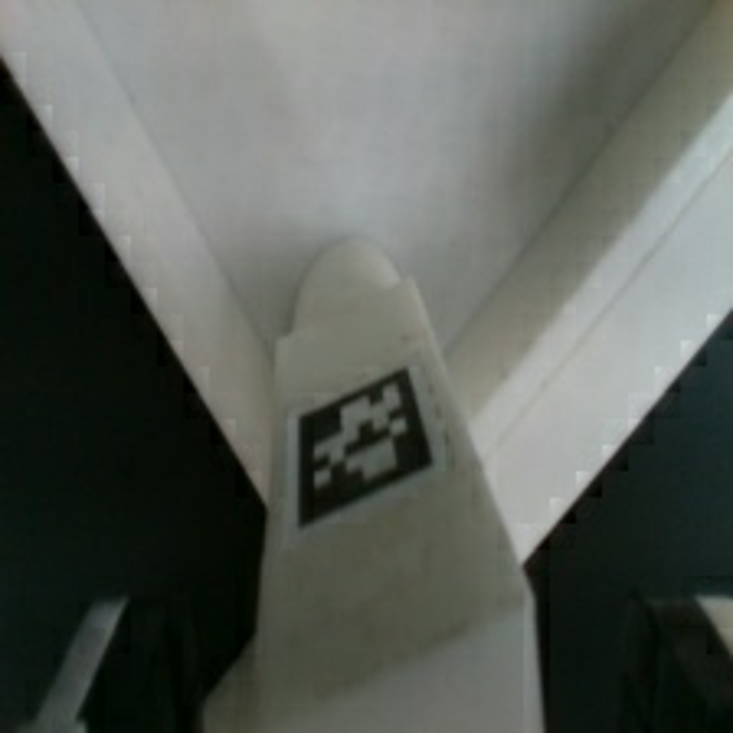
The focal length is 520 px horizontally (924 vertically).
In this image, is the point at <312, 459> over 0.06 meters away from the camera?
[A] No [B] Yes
[B]
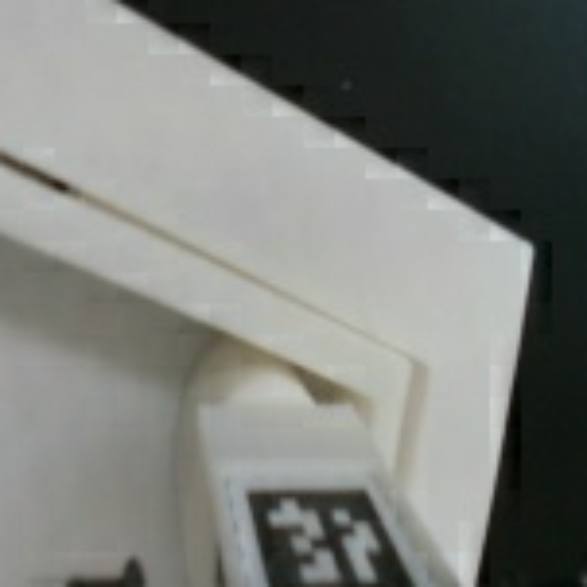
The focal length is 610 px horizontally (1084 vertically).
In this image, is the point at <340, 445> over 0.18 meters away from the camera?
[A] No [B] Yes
[A]
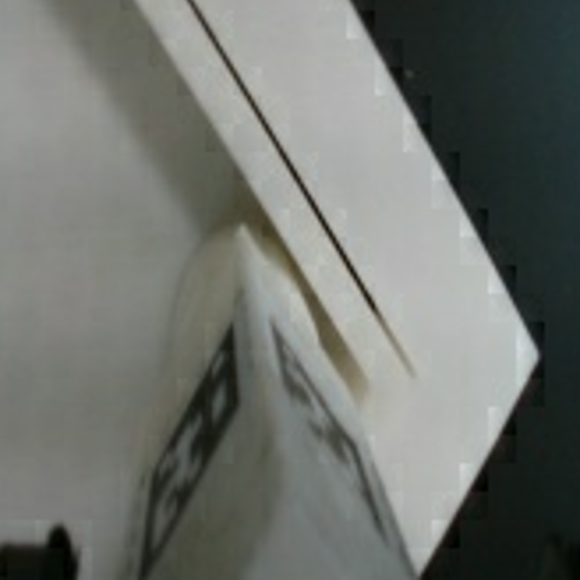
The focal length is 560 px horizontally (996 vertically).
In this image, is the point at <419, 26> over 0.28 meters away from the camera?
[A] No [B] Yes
[A]
